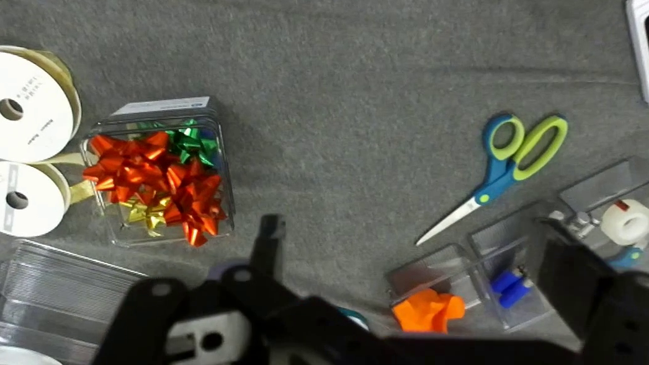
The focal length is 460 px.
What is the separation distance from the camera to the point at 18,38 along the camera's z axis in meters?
0.38

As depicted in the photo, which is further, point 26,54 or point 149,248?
point 149,248

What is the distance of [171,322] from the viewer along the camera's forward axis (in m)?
0.10

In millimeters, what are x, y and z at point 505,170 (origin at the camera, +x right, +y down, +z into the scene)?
(199, -13, 500)

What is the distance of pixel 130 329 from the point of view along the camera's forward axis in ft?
0.31

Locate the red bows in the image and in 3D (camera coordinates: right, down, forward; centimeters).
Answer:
[136,165], at (-13.6, -1.3, 32.9)

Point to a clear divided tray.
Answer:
[605, 183]

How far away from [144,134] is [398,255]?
0.33 m

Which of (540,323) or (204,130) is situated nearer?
(204,130)

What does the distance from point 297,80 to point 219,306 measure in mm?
340

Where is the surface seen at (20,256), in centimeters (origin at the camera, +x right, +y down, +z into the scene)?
(-31.5, 7.7, 47.3)

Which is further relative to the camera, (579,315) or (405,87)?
(405,87)

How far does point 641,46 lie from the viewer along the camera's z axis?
0.43m

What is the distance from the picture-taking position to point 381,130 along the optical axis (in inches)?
18.22

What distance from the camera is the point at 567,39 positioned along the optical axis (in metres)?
0.44

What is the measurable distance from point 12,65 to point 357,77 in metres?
0.29

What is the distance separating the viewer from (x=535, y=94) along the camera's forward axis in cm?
46.5

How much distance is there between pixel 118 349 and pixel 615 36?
0.51 meters

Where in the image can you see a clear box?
[164,106]

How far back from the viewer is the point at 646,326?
0.09 m

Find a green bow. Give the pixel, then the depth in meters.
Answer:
(193, 145), 0.360 meters

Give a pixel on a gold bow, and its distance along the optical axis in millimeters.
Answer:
(147,214), 364 millimeters
